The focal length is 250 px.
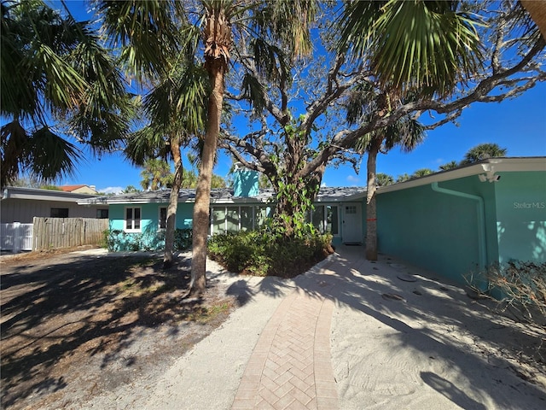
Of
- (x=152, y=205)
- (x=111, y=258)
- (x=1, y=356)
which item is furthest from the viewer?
(x=152, y=205)

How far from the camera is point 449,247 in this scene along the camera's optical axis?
7148 mm

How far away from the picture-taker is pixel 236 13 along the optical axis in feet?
17.5

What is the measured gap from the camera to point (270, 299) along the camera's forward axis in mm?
5578

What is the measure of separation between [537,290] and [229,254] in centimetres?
673

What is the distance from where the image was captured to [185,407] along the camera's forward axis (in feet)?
8.15

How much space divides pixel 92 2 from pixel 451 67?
5.01 meters

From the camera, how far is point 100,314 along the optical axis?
16.5ft

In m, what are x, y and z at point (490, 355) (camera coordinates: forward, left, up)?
(3.29, -2.90, -2.01)

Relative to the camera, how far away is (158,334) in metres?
4.12

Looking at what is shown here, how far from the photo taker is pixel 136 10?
3445 millimetres

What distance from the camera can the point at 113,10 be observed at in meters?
3.81

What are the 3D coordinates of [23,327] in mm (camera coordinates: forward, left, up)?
(4578, 4642, -2277)

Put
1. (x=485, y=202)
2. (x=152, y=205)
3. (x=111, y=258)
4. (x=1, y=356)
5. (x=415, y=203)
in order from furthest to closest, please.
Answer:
1. (x=152, y=205)
2. (x=111, y=258)
3. (x=415, y=203)
4. (x=485, y=202)
5. (x=1, y=356)

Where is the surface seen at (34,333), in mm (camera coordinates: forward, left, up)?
(4355, 4220, -2272)

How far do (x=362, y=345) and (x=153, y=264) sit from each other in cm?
829

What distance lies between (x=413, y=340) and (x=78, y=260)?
1295 centimetres

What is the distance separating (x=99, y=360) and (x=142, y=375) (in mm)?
883

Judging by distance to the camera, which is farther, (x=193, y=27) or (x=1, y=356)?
(x=193, y=27)

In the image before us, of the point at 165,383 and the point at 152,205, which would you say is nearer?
the point at 165,383

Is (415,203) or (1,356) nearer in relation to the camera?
(1,356)

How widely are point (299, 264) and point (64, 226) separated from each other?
1491 centimetres

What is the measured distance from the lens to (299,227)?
28.6ft
